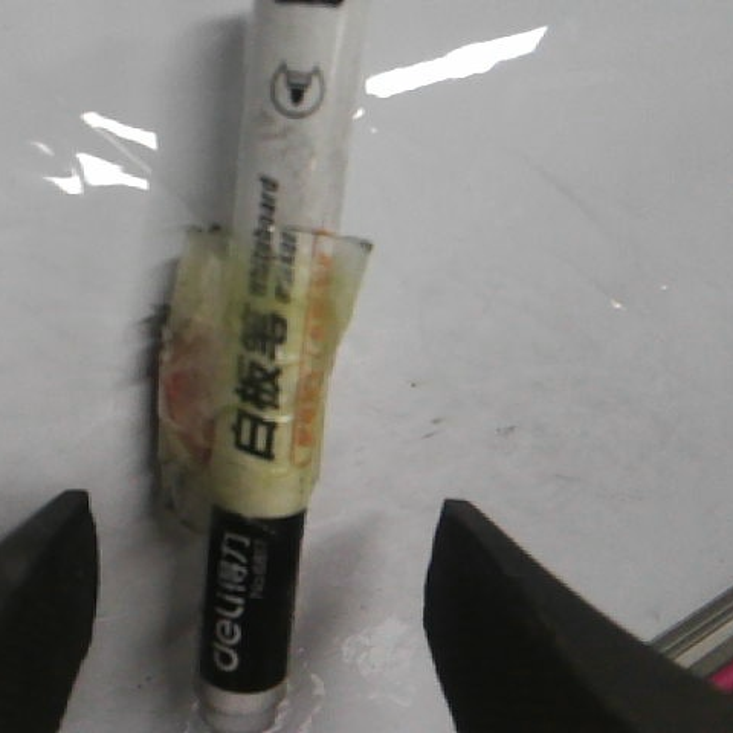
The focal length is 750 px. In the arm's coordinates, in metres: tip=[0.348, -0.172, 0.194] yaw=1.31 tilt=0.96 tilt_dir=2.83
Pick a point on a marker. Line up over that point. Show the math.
Marker: at (271, 384)
Going straight down, the gripper lands at: (260, 550)
Offset right in the picture ≈ -0.002 m
Offset up in the picture ≈ 0.009 m
Picture right, in the arm's axes = (cos(yaw), sin(yaw)) = (cos(1.31), sin(1.31)) = (0.258, 0.966)
Picture up, in the arm's axes = (-sin(yaw), cos(yaw)) = (-0.966, 0.258)
Move = offset right × picture right + offset up × picture up = -0.002 × (0.258, 0.966) + 0.009 × (-0.966, 0.258) = (-0.009, 0.000) m
Target = tip + move = (0.348, -0.172) + (-0.009, 0.000) = (0.339, -0.172) m
Distance to move = √((-0.009)² + 0.000²) = 0.009 m
Lined up already (within 0.02 m)? 0.009 < 0.02, so yes
